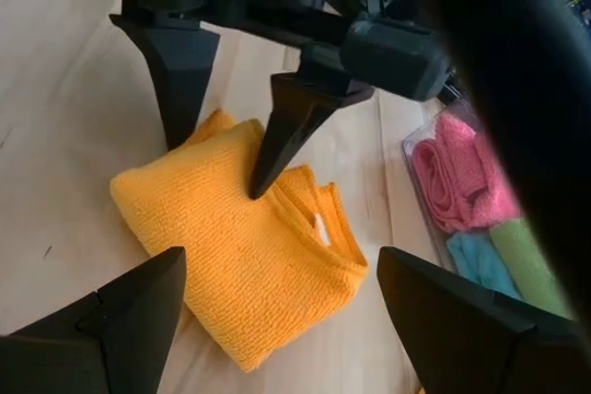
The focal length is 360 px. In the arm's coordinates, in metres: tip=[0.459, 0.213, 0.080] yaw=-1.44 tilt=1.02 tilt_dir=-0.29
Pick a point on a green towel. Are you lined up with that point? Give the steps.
Green towel: pixel (511, 234)
Going straight down, the gripper lands at: (171, 316)
Gap right in the image: about 0.275 m
Gap up in the image: about 0.089 m
Image right, in the arm's axes = (cos(yaw), sin(yaw)) = (cos(-1.44), sin(-1.44)) = (0.130, -0.991)
Image up, in the arm's axes = (-sin(yaw), cos(yaw)) = (0.991, 0.130)
Move = gap right * image right + gap up * image up = 0.275 * (0.130, -0.991) + 0.089 * (0.991, 0.130) = (0.124, -0.261) m
Goal = tip + move = (0.459, 0.213) + (0.124, -0.261) = (0.583, -0.048) m
Distance to move = sqrt(0.124^2 + (-0.261)^2) = 0.289 m
Lined up (within 0.02 m)? 0.289 >= 0.02, so no
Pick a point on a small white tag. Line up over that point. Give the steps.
Small white tag: pixel (319, 218)
Going straight down, the gripper lands at: (171, 316)
Gap right in the image: about 0.072 m
Gap up in the image: about 0.060 m
Image right, in the arm's axes = (cos(yaw), sin(yaw)) = (cos(-1.44), sin(-1.44)) = (0.130, -0.991)
Image up, in the arm's axes = (-sin(yaw), cos(yaw)) = (0.991, 0.130)
Move = gap right * image right + gap up * image up = 0.072 * (0.130, -0.991) + 0.060 * (0.991, 0.130) = (0.069, -0.064) m
Goal = tip + move = (0.459, 0.213) + (0.069, -0.064) = (0.528, 0.149) m
Distance to move = sqrt(0.069^2 + (-0.064)^2) = 0.094 m
Lined up already (within 0.02 m)? 0.094 >= 0.02, so no
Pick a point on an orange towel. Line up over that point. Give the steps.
Orange towel: pixel (273, 280)
Going straight down, the gripper lands at: (171, 316)
Gap right in the image: about 0.046 m
Gap up in the image: about 0.020 m
Image right, in the arm's axes = (cos(yaw), sin(yaw)) = (cos(-1.44), sin(-1.44)) = (0.130, -0.991)
Image up, in the arm's axes = (-sin(yaw), cos(yaw)) = (0.991, 0.130)
Move = gap right * image right + gap up * image up = 0.046 * (0.130, -0.991) + 0.020 * (0.991, 0.130) = (0.026, -0.043) m
Goal = tip + move = (0.459, 0.213) + (0.026, -0.043) = (0.485, 0.170) m
Distance to move = sqrt(0.026^2 + (-0.043)^2) = 0.050 m
Lined up already (within 0.02 m)? 0.050 >= 0.02, so no
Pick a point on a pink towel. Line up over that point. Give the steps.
Pink towel: pixel (467, 193)
Going straight down, the gripper lands at: (171, 316)
Gap right in the image: about 0.253 m
Gap up in the image: about 0.131 m
Image right, in the arm's axes = (cos(yaw), sin(yaw)) = (cos(-1.44), sin(-1.44)) = (0.130, -0.991)
Image up, in the arm's axes = (-sin(yaw), cos(yaw)) = (0.991, 0.130)
Move = gap right * image right + gap up * image up = 0.253 * (0.130, -0.991) + 0.131 * (0.991, 0.130) = (0.163, -0.234) m
Goal = tip + move = (0.459, 0.213) + (0.163, -0.234) = (0.622, -0.021) m
Distance to move = sqrt(0.163^2 + (-0.234)^2) = 0.285 m
Lined up already (within 0.02 m)? 0.285 >= 0.02, so no
